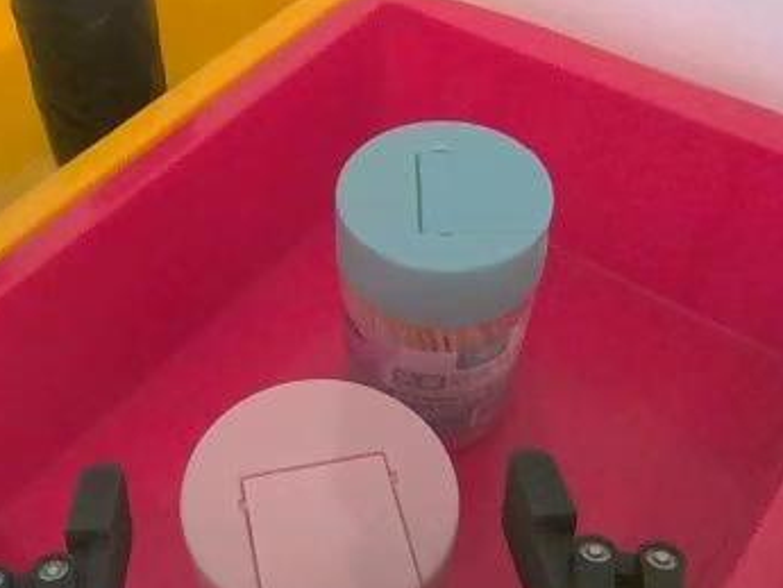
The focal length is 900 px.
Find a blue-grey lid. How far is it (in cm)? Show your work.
Position in the image: (445, 203)
Edges: (339, 224), (548, 224)
Size in the image = 548 − 339 = 209 px
Actual size ≈ 4.5 cm
Depth = focal length × actual size ÷ size in the image = 900 × 4.5 ÷ 209 = 19.4 cm
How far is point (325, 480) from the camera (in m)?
0.157
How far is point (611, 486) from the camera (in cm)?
23.8
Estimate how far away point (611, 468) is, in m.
0.241
